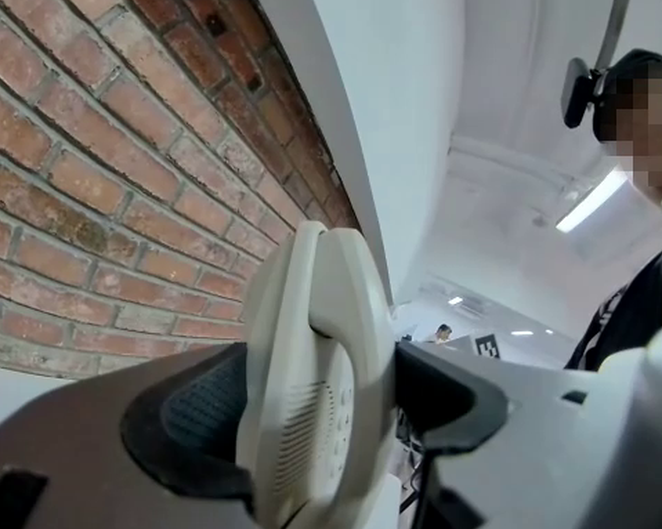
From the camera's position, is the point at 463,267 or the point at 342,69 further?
the point at 463,267

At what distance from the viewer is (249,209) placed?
40.6 cm

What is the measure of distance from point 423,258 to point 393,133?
2.980 m

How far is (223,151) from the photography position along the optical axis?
0.980 feet

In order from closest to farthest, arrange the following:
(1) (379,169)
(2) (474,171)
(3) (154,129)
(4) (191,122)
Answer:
(3) (154,129) → (4) (191,122) → (1) (379,169) → (2) (474,171)

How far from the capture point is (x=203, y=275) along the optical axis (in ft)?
1.246

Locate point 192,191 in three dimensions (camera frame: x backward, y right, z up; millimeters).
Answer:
(-289, -226, 116)

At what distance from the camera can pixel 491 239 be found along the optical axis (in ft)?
8.754

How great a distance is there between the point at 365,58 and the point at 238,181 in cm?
33.1

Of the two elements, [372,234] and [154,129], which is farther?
[372,234]

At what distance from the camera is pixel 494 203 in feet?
7.857

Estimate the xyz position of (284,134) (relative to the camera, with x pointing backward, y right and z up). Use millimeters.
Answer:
(-384, -98, 273)

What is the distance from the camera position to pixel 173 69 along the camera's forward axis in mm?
168

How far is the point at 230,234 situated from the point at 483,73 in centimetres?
220.7

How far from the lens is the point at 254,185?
1.281ft

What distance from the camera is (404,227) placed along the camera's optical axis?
1.124 metres

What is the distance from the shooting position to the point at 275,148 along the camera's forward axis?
0.386 m

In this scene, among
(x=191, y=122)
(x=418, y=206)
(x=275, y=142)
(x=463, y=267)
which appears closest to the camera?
(x=191, y=122)

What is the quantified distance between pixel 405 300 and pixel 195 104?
3.344m

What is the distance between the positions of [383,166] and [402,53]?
30.5 cm

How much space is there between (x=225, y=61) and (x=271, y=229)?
0.360 meters

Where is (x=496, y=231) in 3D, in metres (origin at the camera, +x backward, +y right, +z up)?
(-2.610, 2.438, 0.433)
